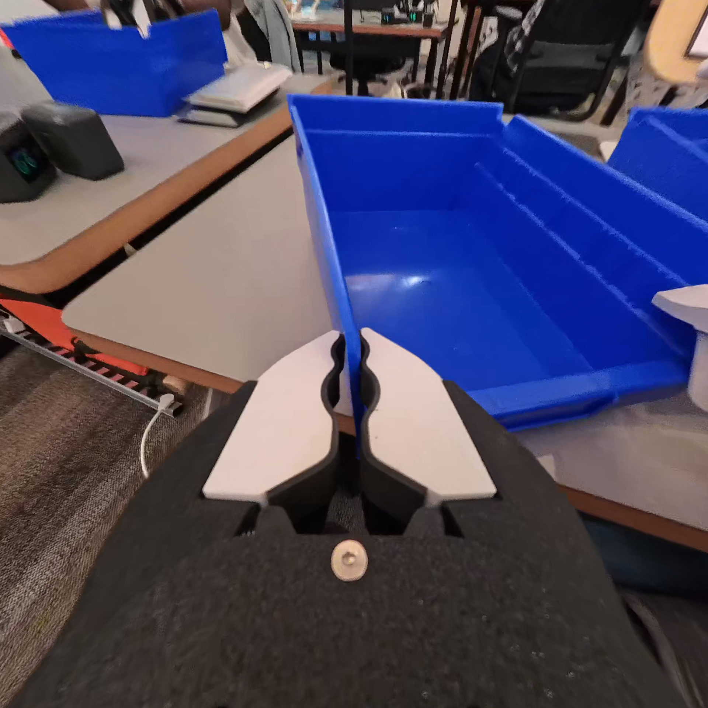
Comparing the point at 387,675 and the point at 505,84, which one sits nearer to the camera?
the point at 387,675

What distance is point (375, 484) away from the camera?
0.233 ft

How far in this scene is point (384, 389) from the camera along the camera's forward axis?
0.09 metres

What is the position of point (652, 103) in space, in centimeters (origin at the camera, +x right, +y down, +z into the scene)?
(170.5, -142.9, 169.6)

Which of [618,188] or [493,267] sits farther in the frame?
[493,267]

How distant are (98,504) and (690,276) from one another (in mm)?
1193

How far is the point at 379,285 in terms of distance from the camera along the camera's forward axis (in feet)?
0.88

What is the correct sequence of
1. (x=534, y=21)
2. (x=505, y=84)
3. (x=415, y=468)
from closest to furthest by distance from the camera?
1. (x=415, y=468)
2. (x=534, y=21)
3. (x=505, y=84)

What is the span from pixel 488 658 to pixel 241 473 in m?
0.05

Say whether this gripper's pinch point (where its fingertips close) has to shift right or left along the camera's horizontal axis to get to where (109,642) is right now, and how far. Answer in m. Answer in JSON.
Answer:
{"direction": "left", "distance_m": 0.032}

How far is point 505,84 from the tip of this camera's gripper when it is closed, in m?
2.08

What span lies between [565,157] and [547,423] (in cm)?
21.1

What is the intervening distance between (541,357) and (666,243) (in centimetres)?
9.6

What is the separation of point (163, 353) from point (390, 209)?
276 millimetres

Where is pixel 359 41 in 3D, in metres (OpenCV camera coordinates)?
(0.036, -2.117, 2.012)

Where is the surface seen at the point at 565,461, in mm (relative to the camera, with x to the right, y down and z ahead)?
(134, 68, 189)

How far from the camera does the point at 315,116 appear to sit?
0.27 meters

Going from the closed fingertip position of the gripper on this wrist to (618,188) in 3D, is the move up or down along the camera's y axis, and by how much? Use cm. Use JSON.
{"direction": "up", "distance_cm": 10.3}

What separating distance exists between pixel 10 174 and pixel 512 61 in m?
2.04

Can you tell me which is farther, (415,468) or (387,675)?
(415,468)

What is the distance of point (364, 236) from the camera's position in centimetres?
31.0

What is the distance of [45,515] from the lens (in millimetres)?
797

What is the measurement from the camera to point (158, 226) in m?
0.37

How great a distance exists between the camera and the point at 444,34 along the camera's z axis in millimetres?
1711

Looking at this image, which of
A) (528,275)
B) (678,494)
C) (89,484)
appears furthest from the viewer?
(89,484)

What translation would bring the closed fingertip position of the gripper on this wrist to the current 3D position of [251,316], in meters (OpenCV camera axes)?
(-0.089, -0.023, 0.118)

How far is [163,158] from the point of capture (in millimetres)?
395
